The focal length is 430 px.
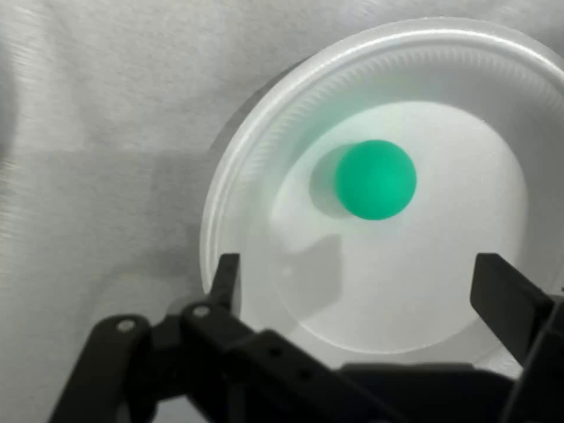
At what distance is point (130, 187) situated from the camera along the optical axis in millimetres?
224

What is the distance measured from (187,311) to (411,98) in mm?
166

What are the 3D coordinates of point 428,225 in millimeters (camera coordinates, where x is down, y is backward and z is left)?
(8, -253, -85)

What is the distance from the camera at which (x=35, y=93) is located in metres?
0.203

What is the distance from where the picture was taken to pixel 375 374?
0.095 meters

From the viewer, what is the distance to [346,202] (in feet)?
0.683

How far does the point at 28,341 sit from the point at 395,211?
0.217 m

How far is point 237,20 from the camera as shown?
205 mm

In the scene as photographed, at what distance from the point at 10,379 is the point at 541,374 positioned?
27.8 cm

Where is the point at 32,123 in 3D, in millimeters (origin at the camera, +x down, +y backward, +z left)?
(-43, -207, 122)

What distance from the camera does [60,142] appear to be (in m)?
0.212

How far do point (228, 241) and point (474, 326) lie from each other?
0.173m

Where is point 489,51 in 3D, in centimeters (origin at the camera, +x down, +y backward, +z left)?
(-7.4, -20.3, -9.6)

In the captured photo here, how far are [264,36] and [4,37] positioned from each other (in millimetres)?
118

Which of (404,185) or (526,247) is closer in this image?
(404,185)

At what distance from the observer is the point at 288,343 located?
0.096 meters

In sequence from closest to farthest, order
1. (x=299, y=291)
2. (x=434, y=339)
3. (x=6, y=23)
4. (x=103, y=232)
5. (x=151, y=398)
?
1. (x=151, y=398)
2. (x=6, y=23)
3. (x=103, y=232)
4. (x=299, y=291)
5. (x=434, y=339)

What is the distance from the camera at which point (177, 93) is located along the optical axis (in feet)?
0.697

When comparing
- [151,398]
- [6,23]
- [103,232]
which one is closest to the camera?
[151,398]

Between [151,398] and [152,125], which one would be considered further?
[152,125]

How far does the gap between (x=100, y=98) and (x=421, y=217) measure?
18.3 centimetres

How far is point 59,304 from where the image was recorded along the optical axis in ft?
0.790

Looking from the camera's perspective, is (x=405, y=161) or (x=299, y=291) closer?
(x=405, y=161)
